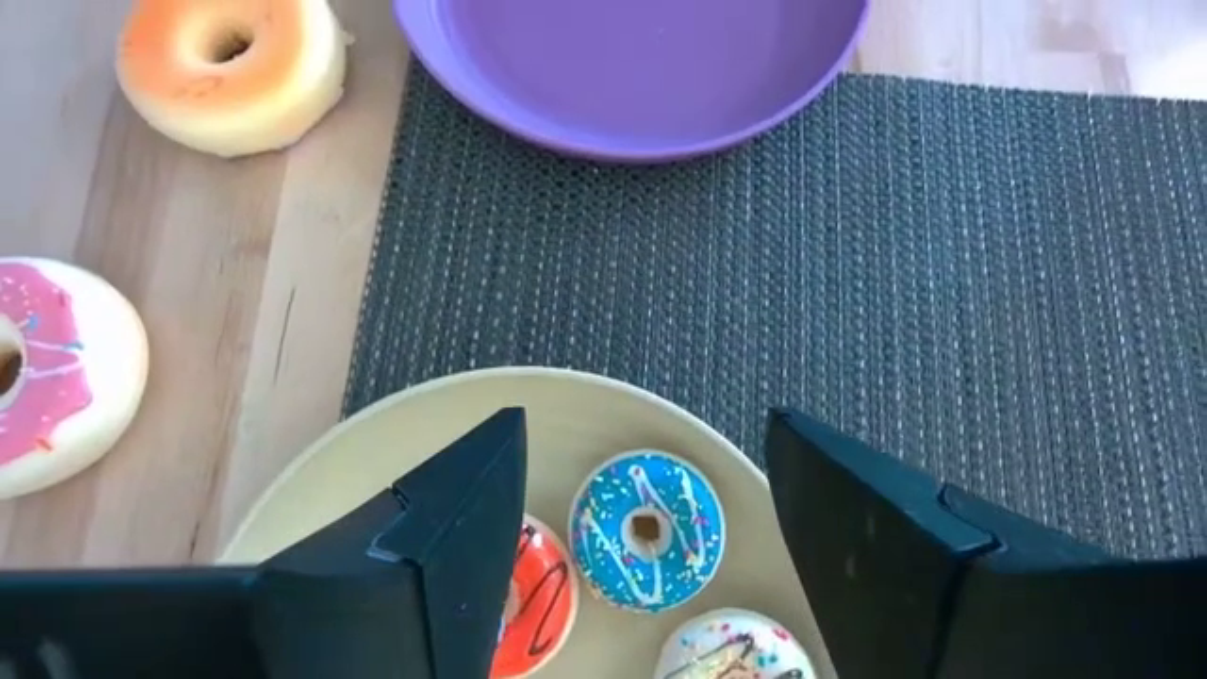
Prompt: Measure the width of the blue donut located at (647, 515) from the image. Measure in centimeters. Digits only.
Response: 5

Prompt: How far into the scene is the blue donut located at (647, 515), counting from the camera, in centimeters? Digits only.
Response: 20

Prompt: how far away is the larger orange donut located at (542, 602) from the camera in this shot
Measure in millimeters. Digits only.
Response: 186

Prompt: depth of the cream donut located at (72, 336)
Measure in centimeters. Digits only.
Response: 20

